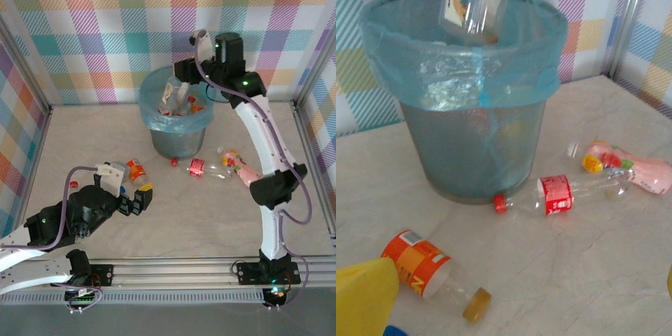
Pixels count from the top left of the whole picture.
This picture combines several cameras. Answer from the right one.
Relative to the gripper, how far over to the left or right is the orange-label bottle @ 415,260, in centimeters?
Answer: Roughly 14.6 cm to the left.
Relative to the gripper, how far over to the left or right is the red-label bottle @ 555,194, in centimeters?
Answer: Roughly 4.2 cm to the right.
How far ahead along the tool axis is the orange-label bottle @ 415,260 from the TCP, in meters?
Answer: The orange-label bottle @ 415,260: 0.191 m.
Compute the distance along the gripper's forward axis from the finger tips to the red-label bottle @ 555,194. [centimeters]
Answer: 32.1 cm forward.
